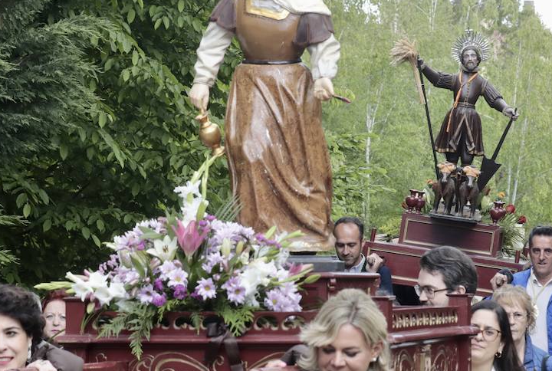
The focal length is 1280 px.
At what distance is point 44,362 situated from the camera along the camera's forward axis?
4593 mm

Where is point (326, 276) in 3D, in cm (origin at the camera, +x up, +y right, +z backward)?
(-39, 22, -540)

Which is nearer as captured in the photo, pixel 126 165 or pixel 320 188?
pixel 320 188

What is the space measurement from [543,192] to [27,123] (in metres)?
31.0

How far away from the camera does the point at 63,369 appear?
183 inches

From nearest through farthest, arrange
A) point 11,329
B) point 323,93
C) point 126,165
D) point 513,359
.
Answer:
1. point 11,329
2. point 513,359
3. point 323,93
4. point 126,165

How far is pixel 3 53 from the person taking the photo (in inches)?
385

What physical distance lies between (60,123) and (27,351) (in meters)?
5.55

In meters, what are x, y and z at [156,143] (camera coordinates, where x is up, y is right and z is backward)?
(0.45, -1.30, -14.02)

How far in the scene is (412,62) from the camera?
545 inches

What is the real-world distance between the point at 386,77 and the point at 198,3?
19.3m

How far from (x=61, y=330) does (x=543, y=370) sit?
9.16ft

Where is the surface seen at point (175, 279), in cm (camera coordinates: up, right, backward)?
(-35, -37, -479)

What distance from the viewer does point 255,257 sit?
5.01 m

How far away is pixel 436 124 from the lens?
3682cm

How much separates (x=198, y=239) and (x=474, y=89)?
959cm

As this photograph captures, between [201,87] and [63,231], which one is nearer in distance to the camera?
[201,87]

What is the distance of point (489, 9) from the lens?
4285cm

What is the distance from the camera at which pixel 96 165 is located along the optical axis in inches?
539

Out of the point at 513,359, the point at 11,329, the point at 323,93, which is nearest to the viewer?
the point at 11,329

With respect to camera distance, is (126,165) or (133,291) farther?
(126,165)

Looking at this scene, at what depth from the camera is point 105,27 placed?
1162 centimetres

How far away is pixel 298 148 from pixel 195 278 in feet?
8.48
